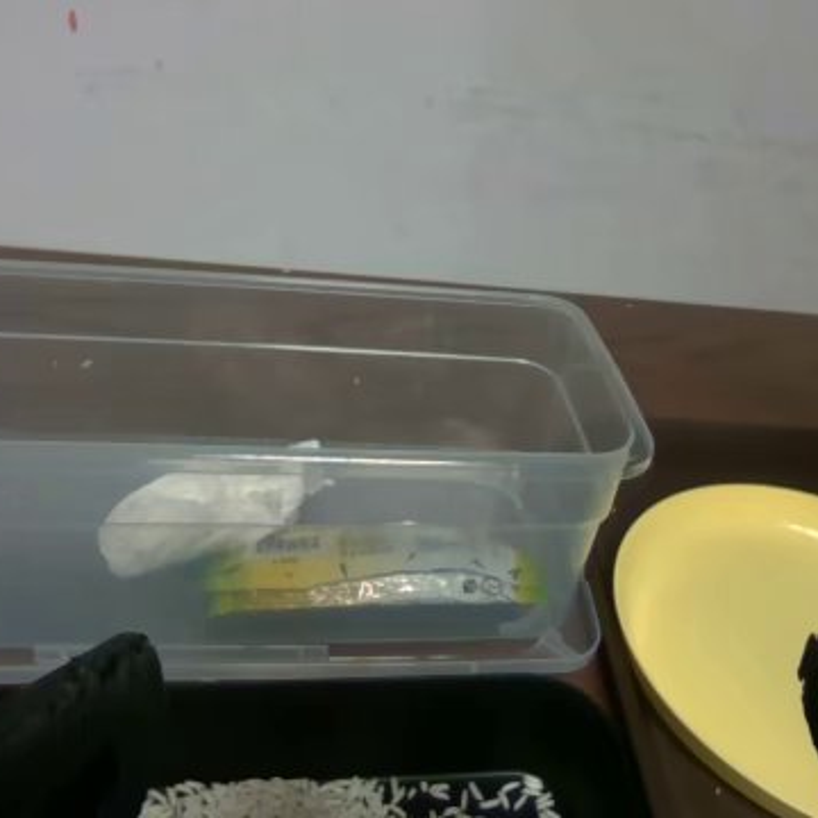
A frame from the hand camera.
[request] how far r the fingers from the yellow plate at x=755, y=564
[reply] About 297 mm.
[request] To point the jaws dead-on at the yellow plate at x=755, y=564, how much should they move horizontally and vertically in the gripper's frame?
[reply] Right by 134 mm and down by 152 mm.
